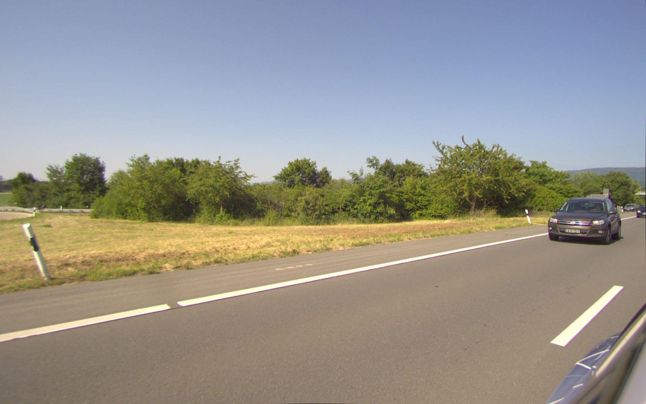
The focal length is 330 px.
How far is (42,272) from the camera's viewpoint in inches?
291

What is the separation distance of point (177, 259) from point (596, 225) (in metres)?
13.8

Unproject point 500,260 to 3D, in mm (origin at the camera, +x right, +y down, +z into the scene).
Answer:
(4517, 1491, 8318)

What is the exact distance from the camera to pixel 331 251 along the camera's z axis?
31.8ft

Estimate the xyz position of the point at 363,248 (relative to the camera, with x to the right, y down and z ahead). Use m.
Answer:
(1.39, 1.52, 10.44)

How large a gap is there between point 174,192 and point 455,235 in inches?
1164

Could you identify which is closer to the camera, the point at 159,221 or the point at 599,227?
the point at 599,227

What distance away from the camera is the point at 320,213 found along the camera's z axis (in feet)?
108

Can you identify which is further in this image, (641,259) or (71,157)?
(71,157)

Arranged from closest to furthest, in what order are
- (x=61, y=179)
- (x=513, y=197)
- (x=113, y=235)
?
(x=113, y=235) < (x=513, y=197) < (x=61, y=179)

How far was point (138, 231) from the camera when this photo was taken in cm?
2363

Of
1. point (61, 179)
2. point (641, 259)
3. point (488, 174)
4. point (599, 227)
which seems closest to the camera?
point (641, 259)

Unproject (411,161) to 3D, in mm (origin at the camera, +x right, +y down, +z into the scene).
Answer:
(16757, -6277, 59930)

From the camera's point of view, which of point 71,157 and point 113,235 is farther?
point 71,157

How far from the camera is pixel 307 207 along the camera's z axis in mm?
32662

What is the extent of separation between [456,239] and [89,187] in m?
73.3

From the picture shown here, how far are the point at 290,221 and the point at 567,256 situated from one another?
26209mm

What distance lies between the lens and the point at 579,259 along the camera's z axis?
8494 mm

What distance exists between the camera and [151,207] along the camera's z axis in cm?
3810

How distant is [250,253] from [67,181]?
247 ft

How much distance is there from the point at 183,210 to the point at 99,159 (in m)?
41.1

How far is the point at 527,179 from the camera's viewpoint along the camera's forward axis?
3927cm

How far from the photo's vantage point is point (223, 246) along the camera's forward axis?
11499mm
